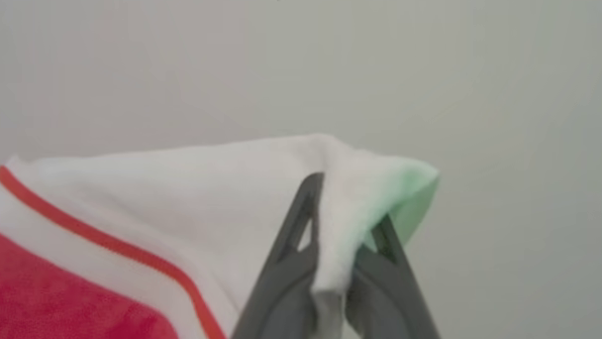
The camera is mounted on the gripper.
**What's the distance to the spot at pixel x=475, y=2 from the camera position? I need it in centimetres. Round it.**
approx. 26 centimeters

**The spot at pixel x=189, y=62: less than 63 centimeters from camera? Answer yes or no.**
yes

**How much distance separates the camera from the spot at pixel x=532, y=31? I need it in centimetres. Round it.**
approx. 26 centimeters

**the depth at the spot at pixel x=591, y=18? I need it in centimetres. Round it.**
approx. 26 centimeters

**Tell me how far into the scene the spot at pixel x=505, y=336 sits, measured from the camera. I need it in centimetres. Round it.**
approx. 31 centimeters

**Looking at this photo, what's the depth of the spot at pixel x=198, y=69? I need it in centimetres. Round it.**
approx. 28 centimeters

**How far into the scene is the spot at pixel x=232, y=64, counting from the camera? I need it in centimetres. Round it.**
approx. 28 centimeters

